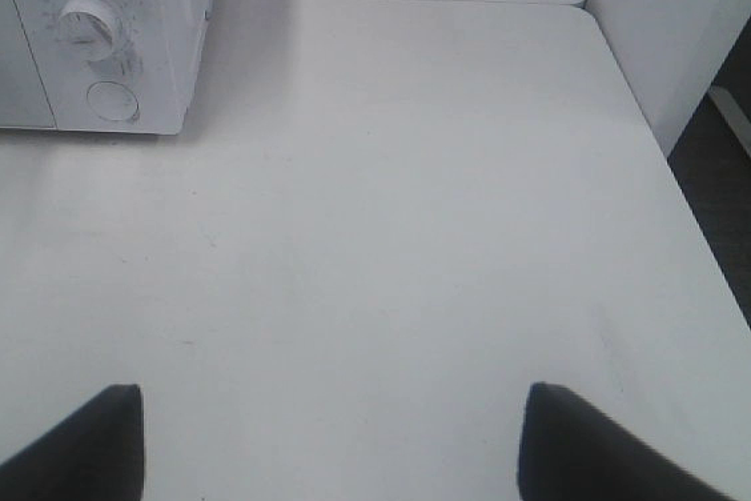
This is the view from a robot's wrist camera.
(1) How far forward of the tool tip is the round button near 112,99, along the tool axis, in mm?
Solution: About 397 millimetres
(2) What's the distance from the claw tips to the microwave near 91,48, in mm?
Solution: About 391 millimetres
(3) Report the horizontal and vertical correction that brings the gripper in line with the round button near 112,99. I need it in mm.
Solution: 153 millimetres to the left and 8 millimetres up
